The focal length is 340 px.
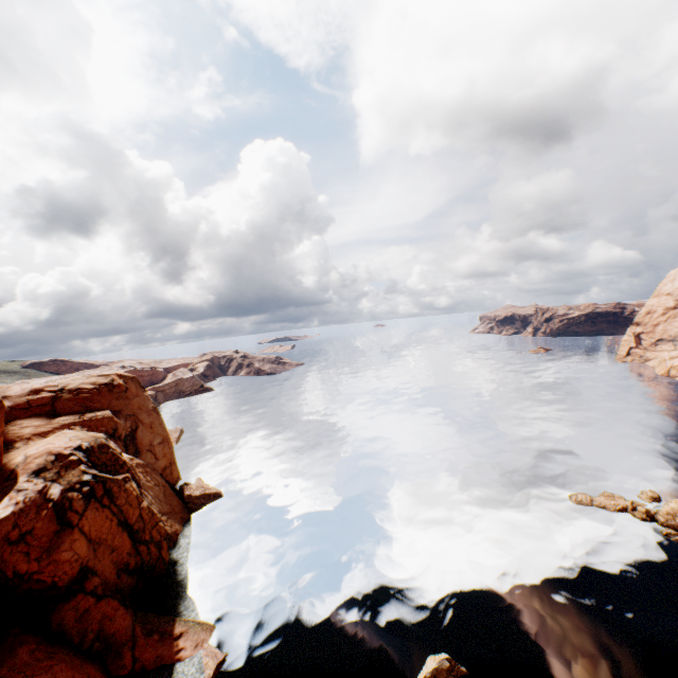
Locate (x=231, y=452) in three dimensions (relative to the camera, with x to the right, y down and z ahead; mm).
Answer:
(-21014, 22256, 66250)

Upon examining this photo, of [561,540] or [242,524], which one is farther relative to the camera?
[242,524]

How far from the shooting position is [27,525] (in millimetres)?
24484

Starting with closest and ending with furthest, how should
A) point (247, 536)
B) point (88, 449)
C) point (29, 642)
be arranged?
point (29, 642) < point (88, 449) < point (247, 536)

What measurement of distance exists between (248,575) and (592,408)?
2784 inches

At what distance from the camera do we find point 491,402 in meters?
79.9

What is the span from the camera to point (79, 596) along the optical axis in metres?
25.4

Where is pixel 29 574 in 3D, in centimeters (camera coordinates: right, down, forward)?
(-2151, 1636, 2353)

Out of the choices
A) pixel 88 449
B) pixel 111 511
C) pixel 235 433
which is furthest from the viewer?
pixel 235 433

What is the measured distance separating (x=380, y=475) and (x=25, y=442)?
44.6m

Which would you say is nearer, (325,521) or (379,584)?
(379,584)

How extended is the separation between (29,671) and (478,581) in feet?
108

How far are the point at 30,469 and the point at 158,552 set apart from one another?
48.3 ft

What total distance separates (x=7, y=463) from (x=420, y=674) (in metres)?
38.2

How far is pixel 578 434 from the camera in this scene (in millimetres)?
57688

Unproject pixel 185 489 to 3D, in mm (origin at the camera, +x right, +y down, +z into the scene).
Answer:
(-21633, 21333, 47906)

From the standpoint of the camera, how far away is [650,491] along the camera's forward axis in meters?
40.3

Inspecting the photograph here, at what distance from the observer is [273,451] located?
64625 millimetres

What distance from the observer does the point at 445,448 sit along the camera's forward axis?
190 ft

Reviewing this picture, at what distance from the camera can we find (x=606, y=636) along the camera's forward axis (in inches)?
971

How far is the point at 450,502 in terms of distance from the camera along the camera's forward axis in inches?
1681

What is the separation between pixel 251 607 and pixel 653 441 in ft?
201

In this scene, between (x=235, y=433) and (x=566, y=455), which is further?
(x=235, y=433)
